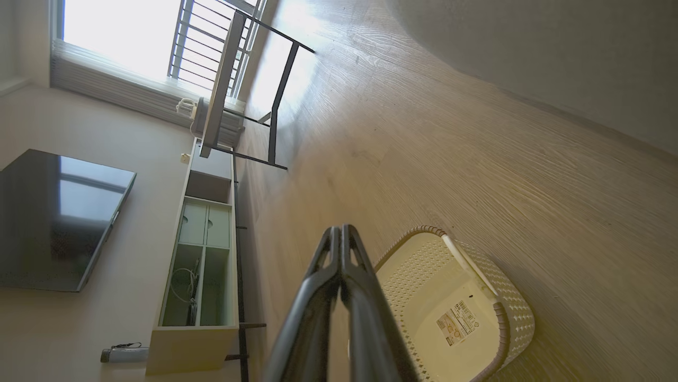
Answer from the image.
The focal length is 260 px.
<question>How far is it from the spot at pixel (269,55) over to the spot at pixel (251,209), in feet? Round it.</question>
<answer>6ft</answer>
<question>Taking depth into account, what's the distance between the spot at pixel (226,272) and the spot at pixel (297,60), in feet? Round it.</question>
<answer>5ft</answer>
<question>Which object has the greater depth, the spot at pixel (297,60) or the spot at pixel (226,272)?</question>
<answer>the spot at pixel (297,60)</answer>
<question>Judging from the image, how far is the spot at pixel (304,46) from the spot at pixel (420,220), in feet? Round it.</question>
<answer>5ft</answer>
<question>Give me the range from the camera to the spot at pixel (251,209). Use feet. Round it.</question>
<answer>7ft</answer>
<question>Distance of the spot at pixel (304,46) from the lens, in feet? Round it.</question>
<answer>5ft</answer>
